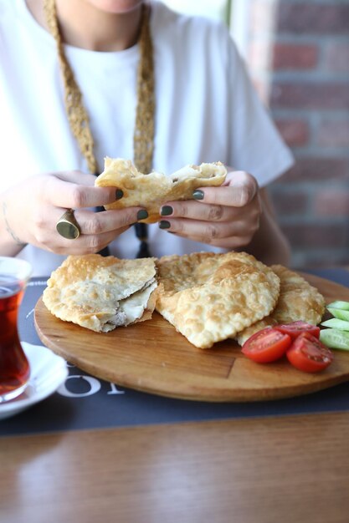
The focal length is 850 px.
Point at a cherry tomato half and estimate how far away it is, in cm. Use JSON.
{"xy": [266, 345], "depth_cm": 66.3}
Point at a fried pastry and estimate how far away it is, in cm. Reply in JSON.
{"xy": [155, 185], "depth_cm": 73.9}
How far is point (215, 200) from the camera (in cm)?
79.3
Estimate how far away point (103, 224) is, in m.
0.752
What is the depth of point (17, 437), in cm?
59.9
